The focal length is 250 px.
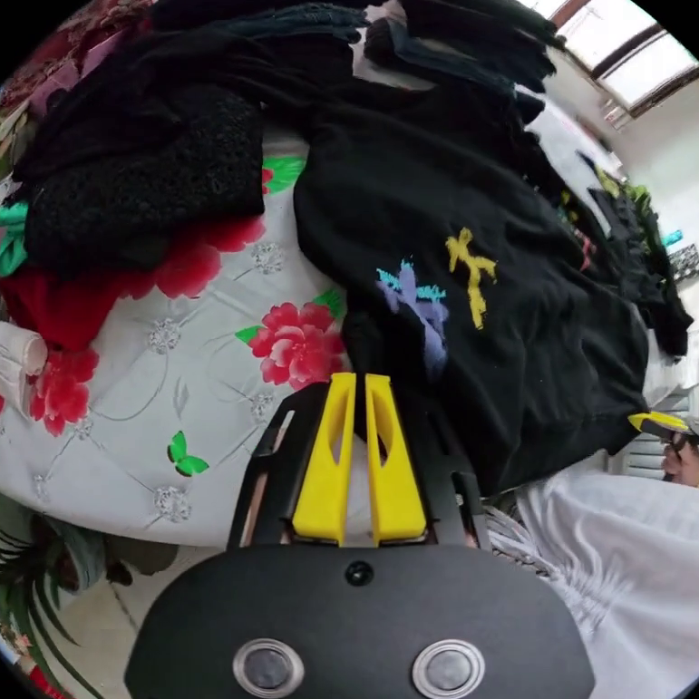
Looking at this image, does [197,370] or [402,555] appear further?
[197,370]

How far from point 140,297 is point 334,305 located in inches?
8.68

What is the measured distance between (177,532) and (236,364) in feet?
0.62

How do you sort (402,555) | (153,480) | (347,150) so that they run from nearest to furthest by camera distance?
1. (402,555)
2. (153,480)
3. (347,150)

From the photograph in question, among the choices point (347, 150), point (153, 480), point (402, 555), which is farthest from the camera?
point (347, 150)

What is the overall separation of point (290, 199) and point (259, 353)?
19.5 cm

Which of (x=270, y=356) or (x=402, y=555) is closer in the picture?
(x=402, y=555)

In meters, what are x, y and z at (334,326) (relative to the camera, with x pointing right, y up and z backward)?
(-0.015, 0.024, -0.261)

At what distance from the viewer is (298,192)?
0.918ft

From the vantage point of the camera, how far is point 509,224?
0.32 meters

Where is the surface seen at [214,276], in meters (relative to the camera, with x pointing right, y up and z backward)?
(-0.145, 0.080, -0.249)

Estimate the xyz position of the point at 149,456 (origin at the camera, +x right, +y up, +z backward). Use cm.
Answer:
(-19.9, -9.9, -19.1)

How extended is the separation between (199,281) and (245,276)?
0.171ft

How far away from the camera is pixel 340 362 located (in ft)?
0.83

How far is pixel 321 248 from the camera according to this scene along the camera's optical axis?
0.26 m

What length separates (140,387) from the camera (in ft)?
0.68

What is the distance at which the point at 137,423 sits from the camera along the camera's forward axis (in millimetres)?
197

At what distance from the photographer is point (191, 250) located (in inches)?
9.78

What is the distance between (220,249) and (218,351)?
116mm

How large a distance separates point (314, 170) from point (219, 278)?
182 mm

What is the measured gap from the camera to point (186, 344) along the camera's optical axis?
0.749 ft

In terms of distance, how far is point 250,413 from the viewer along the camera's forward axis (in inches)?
8.77

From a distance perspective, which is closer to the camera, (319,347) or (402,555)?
(402,555)
